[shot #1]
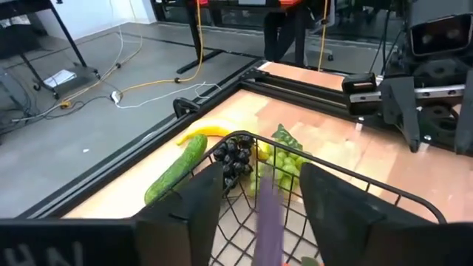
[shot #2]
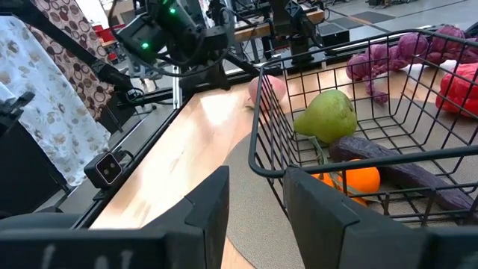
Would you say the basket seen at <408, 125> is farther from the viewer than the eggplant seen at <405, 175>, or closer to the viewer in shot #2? farther
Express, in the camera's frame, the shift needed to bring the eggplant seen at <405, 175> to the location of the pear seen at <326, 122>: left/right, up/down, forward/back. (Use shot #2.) left 0.045m, up 0.058m and forward 0.098m
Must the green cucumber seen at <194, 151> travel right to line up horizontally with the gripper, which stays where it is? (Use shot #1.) yes
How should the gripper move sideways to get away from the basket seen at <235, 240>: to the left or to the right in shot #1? right
